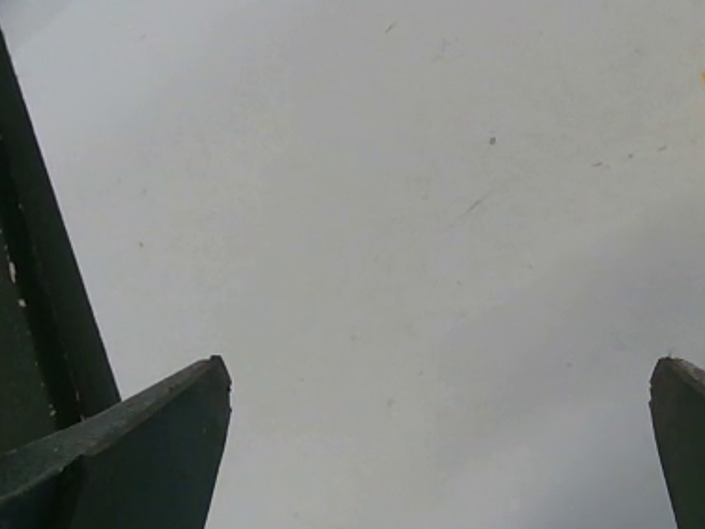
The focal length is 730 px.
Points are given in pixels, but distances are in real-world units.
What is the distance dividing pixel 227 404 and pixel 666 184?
0.857 feet

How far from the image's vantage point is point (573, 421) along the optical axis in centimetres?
31.6

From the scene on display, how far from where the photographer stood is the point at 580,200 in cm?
35.1

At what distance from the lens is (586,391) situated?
31.8 centimetres

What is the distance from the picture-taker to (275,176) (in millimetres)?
432

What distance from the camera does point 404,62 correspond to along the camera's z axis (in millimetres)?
424

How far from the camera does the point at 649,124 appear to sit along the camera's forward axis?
35.0 centimetres

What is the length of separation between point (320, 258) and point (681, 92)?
0.204 metres

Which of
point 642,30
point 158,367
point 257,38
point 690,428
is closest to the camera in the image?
point 690,428

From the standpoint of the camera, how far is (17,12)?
1.917 ft

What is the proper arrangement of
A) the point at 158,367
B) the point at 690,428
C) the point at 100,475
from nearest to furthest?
the point at 100,475, the point at 690,428, the point at 158,367

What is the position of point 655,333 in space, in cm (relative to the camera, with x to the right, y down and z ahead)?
(13.6, 3.1, 31.4)

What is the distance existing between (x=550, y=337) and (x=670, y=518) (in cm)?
9.4

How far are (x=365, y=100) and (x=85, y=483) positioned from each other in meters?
0.356

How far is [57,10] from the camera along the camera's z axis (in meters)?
0.567

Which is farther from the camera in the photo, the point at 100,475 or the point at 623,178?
the point at 623,178

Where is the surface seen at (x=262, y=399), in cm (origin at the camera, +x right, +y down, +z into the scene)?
(-4.6, 7.0, 38.5)

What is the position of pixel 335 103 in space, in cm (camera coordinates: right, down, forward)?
(-0.9, -9.3, 43.3)

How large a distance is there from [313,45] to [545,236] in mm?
197

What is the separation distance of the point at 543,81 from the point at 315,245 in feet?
0.494

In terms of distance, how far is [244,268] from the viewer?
16.50 inches
